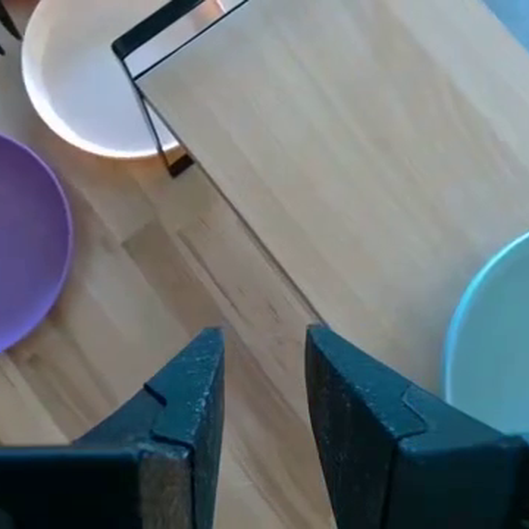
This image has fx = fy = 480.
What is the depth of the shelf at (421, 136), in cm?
29.0
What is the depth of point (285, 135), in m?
0.274
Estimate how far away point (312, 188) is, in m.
0.270
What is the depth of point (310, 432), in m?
0.401
